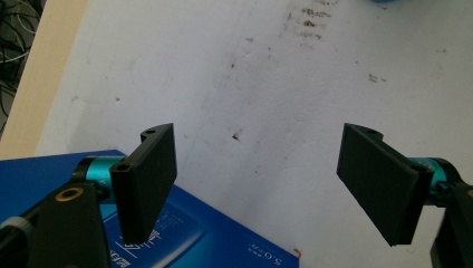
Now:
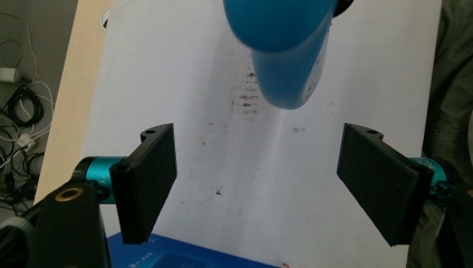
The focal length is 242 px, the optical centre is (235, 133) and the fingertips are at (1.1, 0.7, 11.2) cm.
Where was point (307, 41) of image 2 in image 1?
out of view
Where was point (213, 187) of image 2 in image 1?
[230, 127]
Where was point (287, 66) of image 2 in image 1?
out of view
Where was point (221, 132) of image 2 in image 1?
[261, 55]
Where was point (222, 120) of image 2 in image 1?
[268, 38]
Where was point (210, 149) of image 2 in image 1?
[239, 75]
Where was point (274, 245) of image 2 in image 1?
[292, 224]
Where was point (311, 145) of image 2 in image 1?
[388, 107]
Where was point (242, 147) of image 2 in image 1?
[285, 84]
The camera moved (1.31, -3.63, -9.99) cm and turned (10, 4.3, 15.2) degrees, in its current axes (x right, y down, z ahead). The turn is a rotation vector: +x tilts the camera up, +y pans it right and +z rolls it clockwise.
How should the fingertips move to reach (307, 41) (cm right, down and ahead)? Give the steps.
Match in image 1: out of view, so can't triangulate
Estimated depth ≈ 10.3 cm
Right of the camera = (x - centre x) * depth / focal length = (307 - 235) * 10.3 / 242 = 3.1 cm
Down from the camera = (y - centre y) * depth / focal length = (41 - 133) * 10.3 / 242 = -3.9 cm
From the fingertips = (right, down, depth) - fingertips = (3.1, -3.9, 10.3) - (1.1, 0.7, 11.2) = (2.0, -4.6, -0.9) cm
Would the fingertips close on that exact spot? no
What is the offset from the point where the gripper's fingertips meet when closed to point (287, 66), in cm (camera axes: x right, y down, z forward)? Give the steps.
Match in image 1: out of view, so can't triangulate
Estimated depth ≈ 11.8 cm
Right of the camera = (x - centre x) * depth / focal length = (287 - 235) * 11.8 / 242 = 2.5 cm
Down from the camera = (y - centre y) * depth / focal length = (66 - 133) * 11.8 / 242 = -3.3 cm
From the fingertips = (right, down, depth) - fingertips = (2.5, -3.3, 11.8) - (1.1, 0.7, 11.2) = (1.4, -4.0, 0.6) cm
Would the fingertips close on that exact spot? no
